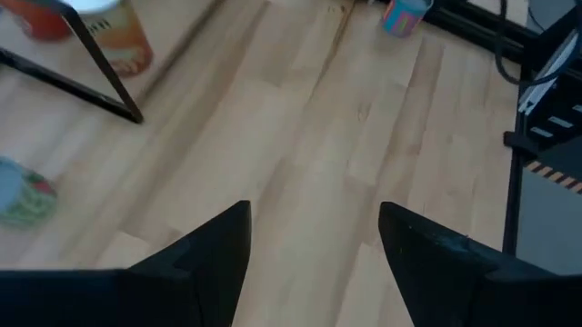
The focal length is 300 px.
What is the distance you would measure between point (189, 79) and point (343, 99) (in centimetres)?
23.1

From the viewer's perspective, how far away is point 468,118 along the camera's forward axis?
1.599 feet

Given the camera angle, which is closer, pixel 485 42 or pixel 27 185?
pixel 27 185

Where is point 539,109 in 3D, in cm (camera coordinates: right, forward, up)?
(43.5, 51.3, 10.0)

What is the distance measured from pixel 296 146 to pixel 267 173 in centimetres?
5.6

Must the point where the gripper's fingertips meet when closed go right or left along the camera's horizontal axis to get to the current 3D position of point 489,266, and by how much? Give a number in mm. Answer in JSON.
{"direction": "right", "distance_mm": 31}

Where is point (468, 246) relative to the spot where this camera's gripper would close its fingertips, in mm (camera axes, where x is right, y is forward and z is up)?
(32, -39, 0)

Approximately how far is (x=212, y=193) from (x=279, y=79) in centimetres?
20.1

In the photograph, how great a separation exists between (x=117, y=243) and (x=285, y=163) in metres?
0.222

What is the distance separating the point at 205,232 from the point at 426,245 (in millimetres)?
57

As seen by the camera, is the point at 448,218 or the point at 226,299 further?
the point at 448,218

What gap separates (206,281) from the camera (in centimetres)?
6.4

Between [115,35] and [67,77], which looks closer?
[115,35]

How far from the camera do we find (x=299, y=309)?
0.346 metres

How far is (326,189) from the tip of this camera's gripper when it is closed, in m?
0.294

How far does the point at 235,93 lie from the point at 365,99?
201mm

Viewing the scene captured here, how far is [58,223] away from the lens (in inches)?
13.05

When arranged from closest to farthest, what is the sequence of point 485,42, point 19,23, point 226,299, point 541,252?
point 226,299 → point 19,23 → point 541,252 → point 485,42

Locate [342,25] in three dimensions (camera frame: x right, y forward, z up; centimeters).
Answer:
(8.7, 51.3, 24.6)

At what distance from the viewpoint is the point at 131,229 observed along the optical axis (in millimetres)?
343

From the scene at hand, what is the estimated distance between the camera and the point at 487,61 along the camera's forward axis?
54.5 centimetres

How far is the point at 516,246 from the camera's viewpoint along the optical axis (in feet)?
1.373

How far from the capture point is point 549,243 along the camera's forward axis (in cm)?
43.1

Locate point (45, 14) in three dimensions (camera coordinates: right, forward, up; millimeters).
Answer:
(-279, 329, 171)

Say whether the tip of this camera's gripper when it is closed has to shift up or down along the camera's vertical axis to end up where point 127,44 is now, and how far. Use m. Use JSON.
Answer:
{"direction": "up", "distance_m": 0.151}

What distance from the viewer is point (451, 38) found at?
549mm

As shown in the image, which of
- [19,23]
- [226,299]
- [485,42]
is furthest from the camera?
[485,42]
